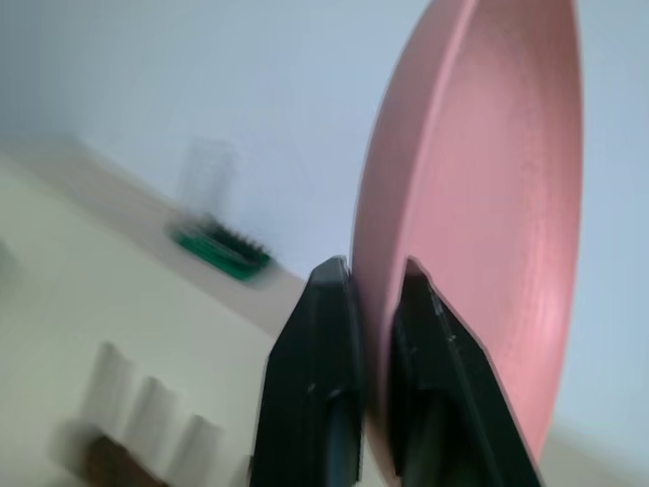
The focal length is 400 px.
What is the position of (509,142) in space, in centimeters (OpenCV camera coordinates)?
(8.2, -4.3, 17.2)

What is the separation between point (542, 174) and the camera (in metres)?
0.195

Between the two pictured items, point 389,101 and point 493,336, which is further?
point 493,336

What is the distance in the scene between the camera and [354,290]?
0.072 m

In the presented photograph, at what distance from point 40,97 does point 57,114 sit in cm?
5.5

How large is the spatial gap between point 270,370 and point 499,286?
0.153 meters

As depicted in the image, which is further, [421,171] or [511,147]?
[511,147]

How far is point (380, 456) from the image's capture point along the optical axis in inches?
2.86

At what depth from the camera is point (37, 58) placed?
0.834 meters

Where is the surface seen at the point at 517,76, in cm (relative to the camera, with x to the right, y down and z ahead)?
(7.9, -6.6, 15.9)

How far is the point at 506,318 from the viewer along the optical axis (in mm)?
191

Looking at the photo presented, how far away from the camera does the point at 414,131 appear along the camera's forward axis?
66mm

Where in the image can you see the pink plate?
(488, 203)

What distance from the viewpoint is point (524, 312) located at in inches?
7.87

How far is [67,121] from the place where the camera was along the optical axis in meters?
0.847

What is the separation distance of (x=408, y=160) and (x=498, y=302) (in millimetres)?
144

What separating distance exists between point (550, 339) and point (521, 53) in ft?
0.459
